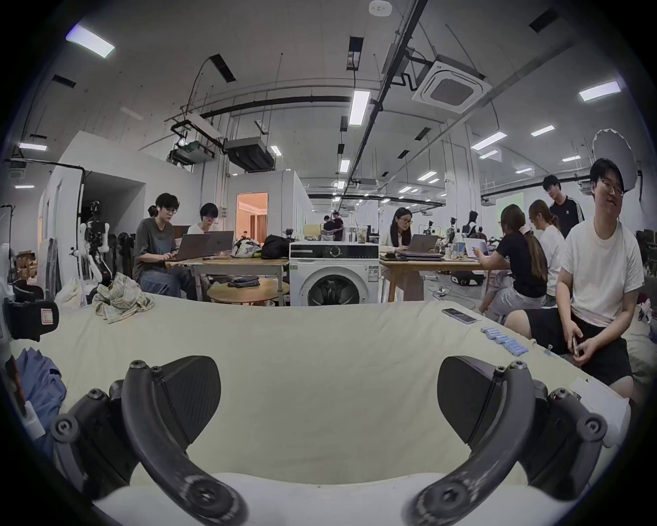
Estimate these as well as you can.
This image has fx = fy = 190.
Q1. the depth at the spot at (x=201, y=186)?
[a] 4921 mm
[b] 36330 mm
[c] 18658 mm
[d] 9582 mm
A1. a

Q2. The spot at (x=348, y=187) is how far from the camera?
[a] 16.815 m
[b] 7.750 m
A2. b

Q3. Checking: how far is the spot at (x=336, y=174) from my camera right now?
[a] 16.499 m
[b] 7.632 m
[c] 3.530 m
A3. b

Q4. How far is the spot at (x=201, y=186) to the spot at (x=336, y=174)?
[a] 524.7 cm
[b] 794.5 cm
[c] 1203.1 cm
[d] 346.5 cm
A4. a

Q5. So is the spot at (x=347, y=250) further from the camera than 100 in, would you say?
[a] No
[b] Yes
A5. a

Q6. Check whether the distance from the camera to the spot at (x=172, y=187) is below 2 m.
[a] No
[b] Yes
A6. a

